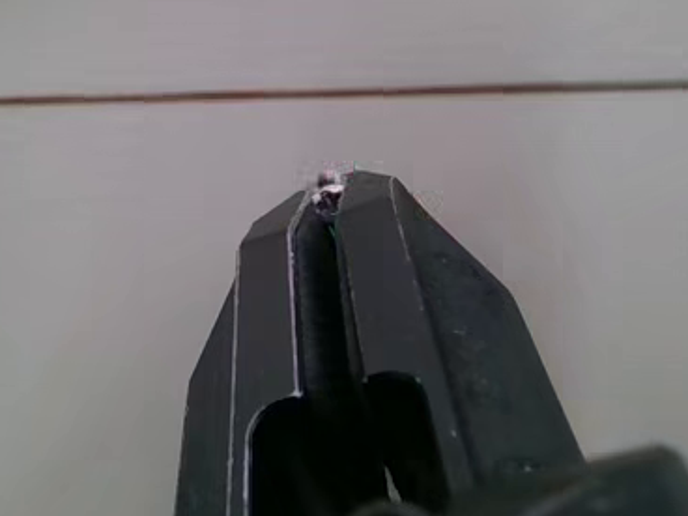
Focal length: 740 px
Prompt: how about the surface at (629,307), is it farther than 25 cm from the camera
Response: No

Prompt: hey which is further back, the surface at (421,331) or the surface at (528,143)
Response: The surface at (528,143)

Prompt: Distance from the screw at (324,191) to the surface at (634,387)? No need to be exact.
Response: 5 cm

Prompt: Distance of the screw at (324,191) from the lens? No need to be exact.
Response: 10 cm

Prompt: Compute the norm of the vector from the surface at (589,133) to the surface at (421,331). No need to be exact.
Response: 7 cm

Prompt: Who is nearer to the camera, the surface at (272,272) or the surface at (589,133)?
Response: The surface at (272,272)

Prompt: Report the depth value at the surface at (634,387). No need to be exact.
Response: 10 cm

